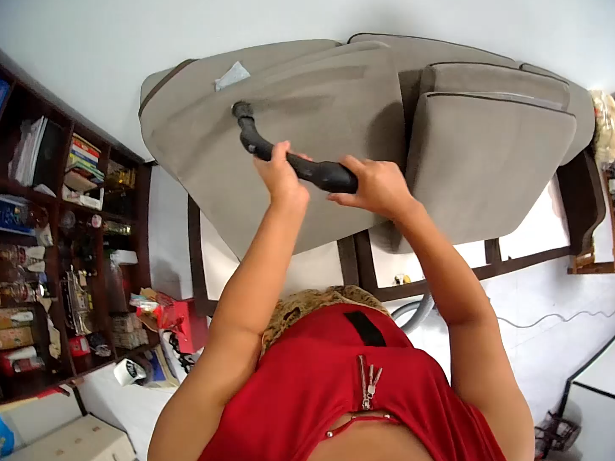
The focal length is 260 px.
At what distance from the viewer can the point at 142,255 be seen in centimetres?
142.6

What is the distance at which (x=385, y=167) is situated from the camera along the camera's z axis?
39.4 cm

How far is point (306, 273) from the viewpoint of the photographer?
1116 mm

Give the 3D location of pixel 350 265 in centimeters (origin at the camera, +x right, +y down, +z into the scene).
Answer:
(19.7, 16.1, 118.2)

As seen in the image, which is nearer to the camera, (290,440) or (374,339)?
(290,440)

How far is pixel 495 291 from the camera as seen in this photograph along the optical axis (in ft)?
4.407

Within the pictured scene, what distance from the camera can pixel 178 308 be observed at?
1.198 metres

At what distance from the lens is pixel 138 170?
1.421m

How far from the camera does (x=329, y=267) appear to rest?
45.22 inches

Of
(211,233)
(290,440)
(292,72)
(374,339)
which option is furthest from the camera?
(211,233)

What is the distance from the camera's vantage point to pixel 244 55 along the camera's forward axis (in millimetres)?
730

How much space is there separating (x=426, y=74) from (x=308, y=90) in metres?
0.379

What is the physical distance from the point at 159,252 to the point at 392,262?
4.768 feet

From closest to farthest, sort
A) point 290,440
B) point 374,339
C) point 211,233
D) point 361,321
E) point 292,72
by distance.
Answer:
point 290,440, point 374,339, point 361,321, point 292,72, point 211,233

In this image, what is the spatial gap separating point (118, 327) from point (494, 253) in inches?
82.83

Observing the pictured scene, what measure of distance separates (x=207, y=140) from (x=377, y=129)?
522 mm

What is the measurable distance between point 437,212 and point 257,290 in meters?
0.761

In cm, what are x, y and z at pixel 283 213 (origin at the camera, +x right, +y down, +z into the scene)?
(-3.6, -2.5, 38.9)

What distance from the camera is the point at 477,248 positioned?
1.167 m

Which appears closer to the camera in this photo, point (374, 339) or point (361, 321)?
point (374, 339)

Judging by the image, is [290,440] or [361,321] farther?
[361,321]

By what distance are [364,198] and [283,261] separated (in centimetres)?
16.1

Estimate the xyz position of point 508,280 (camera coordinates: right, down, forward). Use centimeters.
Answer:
(131.0, 33.8, 130.7)
